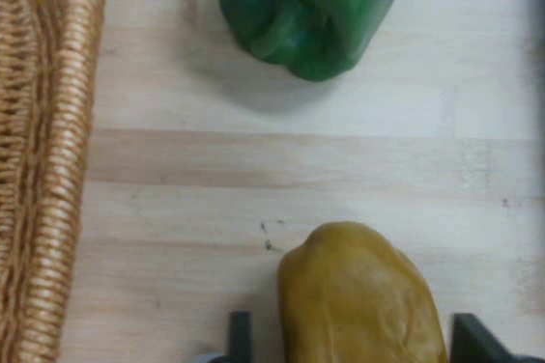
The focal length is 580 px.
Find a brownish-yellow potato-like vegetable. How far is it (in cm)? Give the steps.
Location: (365, 351)
Edge pixels: (284, 336), (438, 318)
Span in pixels = √((438 - 284)² + (336 - 318)²) = 155 px
Physical span ≈ 4.6 cm
Depth = focal length × physical span / span in pixels = 580 × 4.6 / 155 = 17.2 cm
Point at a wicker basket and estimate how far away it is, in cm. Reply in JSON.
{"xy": [19, 57], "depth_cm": 25.2}
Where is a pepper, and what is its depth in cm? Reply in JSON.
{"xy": [318, 38], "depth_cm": 22.7}
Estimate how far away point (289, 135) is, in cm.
24.3
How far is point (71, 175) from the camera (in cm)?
16.5
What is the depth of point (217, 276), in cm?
23.0
